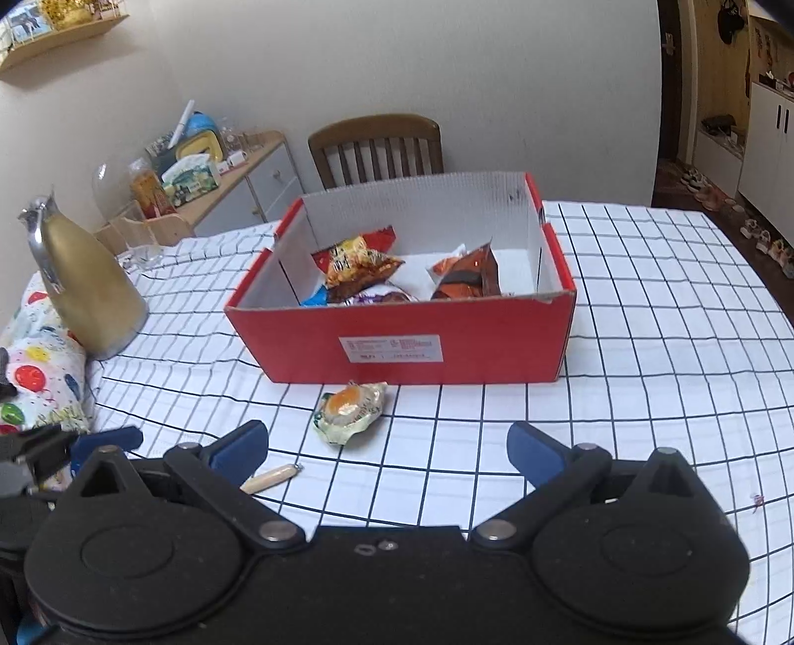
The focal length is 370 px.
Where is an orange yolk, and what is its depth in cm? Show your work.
Position in the image: (350, 409)
Edges: (319, 432), (382, 382)
Size in pixels = √((382 - 319)² + (432 - 382)²) = 80 px
True size ≈ 6.6 cm
Distance from the camera = focal length × true size / size in pixels = 370 × 6.6 / 80 = 30.5 cm
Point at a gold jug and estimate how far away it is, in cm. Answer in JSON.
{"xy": [82, 288], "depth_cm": 39.8}
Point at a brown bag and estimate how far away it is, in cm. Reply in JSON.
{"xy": [469, 276], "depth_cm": 28.4}
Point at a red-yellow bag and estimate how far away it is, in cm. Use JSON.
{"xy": [355, 261], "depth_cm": 37.5}
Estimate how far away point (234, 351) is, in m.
0.405
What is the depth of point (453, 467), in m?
0.270
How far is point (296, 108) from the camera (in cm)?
100.2
